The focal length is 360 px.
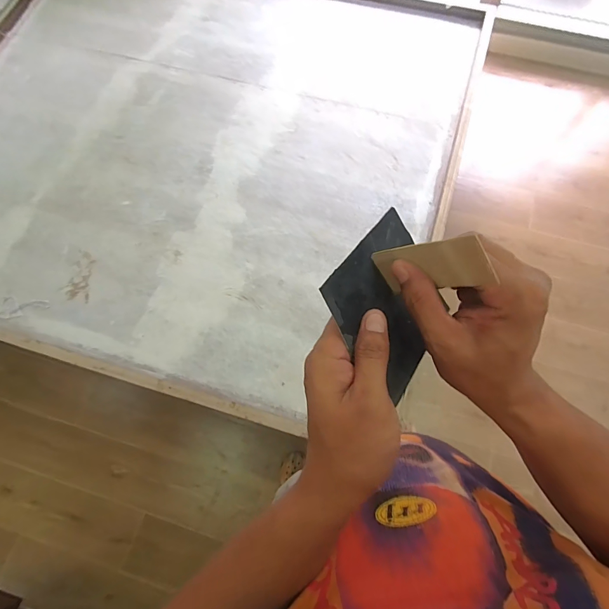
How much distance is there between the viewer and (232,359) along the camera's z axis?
117.1cm

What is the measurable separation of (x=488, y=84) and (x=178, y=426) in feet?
8.35

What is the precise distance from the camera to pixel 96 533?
1.37m

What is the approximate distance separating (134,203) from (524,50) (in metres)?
2.23

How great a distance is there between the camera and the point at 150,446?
143.1 centimetres

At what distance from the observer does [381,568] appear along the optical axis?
26.3 centimetres

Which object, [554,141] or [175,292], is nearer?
[175,292]

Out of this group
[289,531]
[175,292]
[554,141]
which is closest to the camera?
[289,531]

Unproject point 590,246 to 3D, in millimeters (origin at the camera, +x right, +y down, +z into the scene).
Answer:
(1261, -252, 1539)

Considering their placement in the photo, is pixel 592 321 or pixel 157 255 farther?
pixel 592 321

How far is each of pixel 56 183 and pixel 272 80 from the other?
37.14 inches

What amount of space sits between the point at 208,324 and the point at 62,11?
1684mm

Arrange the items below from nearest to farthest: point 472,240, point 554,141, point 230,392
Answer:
point 472,240, point 230,392, point 554,141

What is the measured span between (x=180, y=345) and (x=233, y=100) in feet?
3.32

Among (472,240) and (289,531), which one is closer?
(472,240)

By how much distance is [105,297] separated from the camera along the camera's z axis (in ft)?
4.02

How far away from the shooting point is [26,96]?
1498 mm

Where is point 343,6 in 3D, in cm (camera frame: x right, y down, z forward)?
(17.9, -134.9, 168.6)

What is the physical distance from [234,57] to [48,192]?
95.3cm

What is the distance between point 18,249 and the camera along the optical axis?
126.5 cm

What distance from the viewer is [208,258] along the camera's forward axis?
4.152ft

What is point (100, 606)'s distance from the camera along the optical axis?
4.344 feet

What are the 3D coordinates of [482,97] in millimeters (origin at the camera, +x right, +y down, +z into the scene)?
(1065, -1228, 2159)
